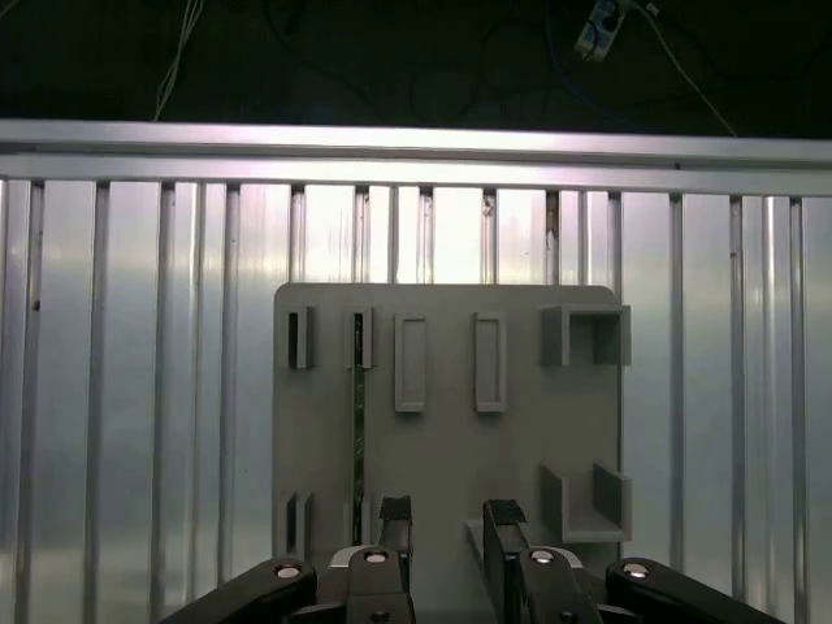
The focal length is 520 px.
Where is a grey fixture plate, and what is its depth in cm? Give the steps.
Location: (492, 380)
Endpoints: (274, 448), (618, 448)
Apparent size = 618 - 274 = 344 px
Real size ≈ 20.6 cm
Distance = focal length * real size / apparent size = 520 * 20.6 / 344 = 31.1 cm
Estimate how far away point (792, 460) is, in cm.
32.2
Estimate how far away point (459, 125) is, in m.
1.154
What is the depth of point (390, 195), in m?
0.321
